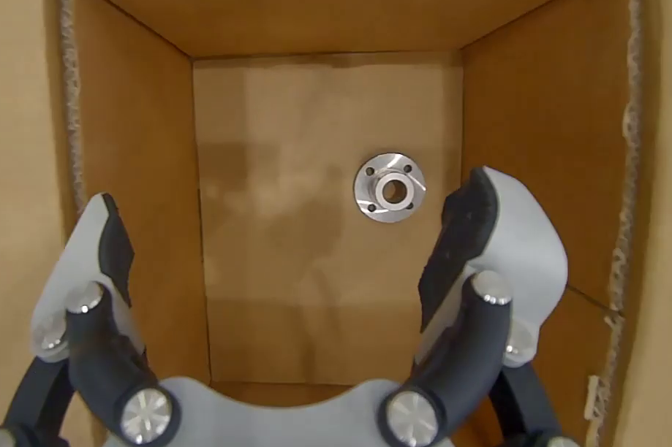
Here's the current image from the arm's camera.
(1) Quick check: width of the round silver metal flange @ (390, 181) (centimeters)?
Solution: ~5.6 cm
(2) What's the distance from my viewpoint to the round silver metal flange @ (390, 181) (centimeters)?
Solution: ~28.1 cm
